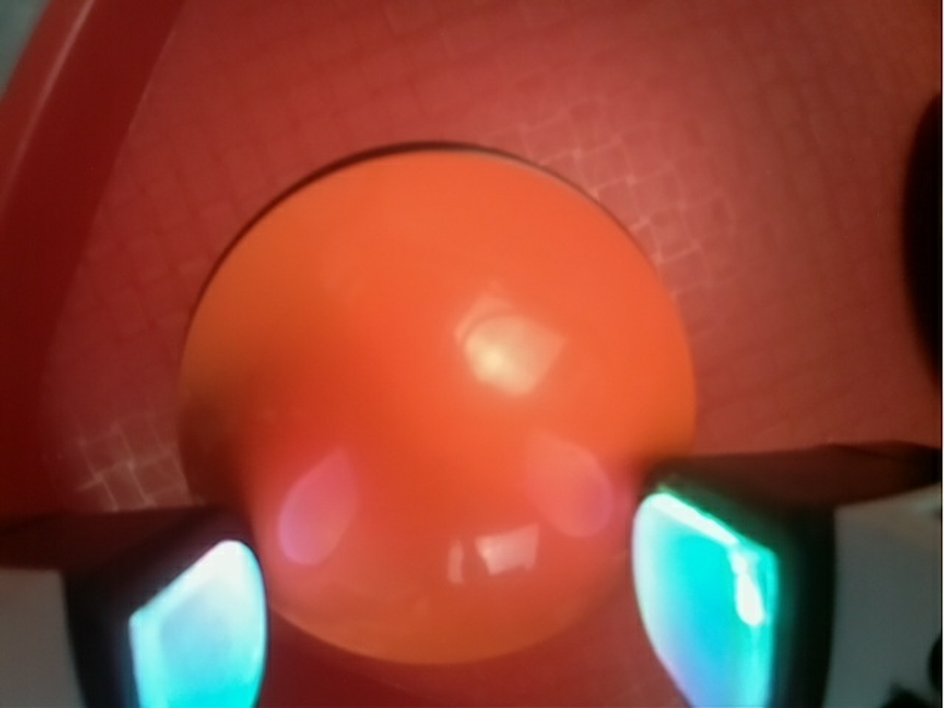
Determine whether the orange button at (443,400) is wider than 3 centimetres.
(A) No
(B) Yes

B

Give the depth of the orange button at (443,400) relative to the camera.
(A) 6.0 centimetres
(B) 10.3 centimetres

A

